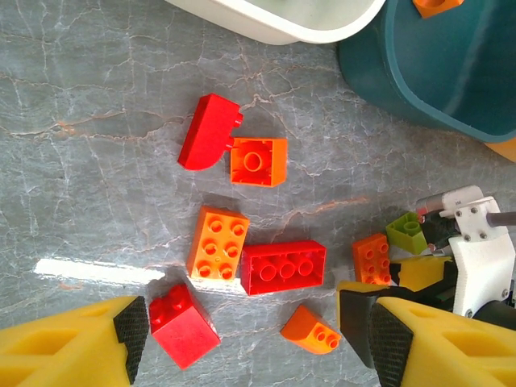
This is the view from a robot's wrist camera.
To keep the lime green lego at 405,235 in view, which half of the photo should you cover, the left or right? left
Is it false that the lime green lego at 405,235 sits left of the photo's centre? yes
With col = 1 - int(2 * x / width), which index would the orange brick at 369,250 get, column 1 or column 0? column 0
